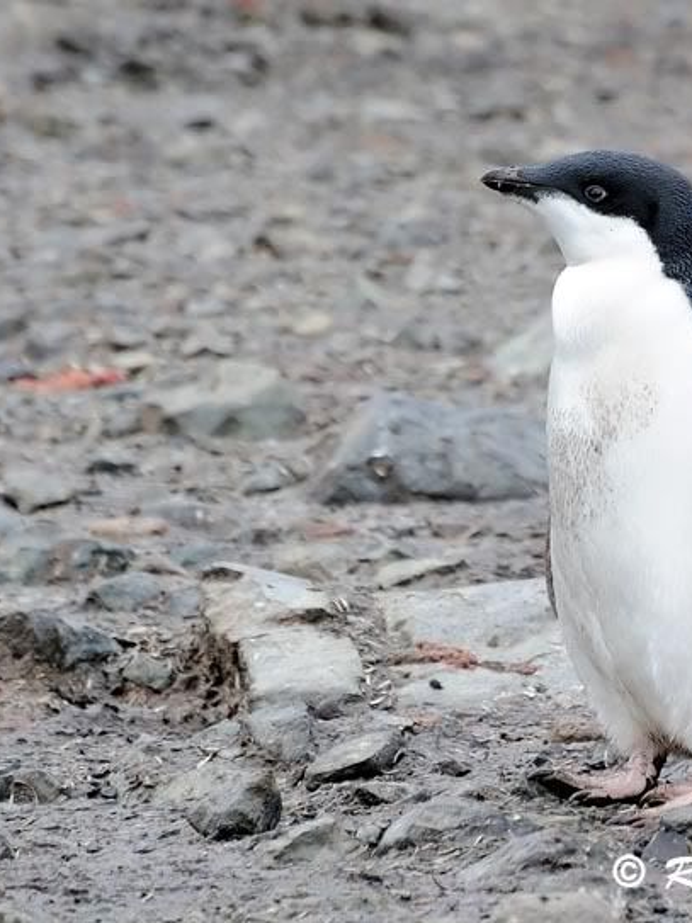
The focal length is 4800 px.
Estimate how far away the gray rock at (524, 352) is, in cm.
1476.6
